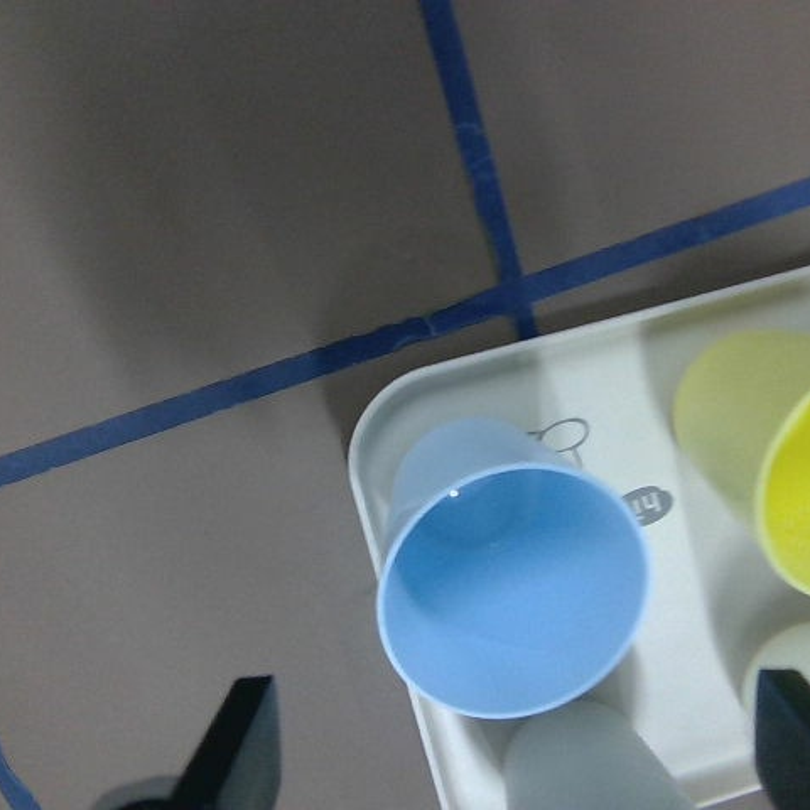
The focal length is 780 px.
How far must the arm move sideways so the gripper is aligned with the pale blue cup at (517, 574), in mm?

Right 9mm

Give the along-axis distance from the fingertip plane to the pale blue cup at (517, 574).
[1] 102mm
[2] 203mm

1

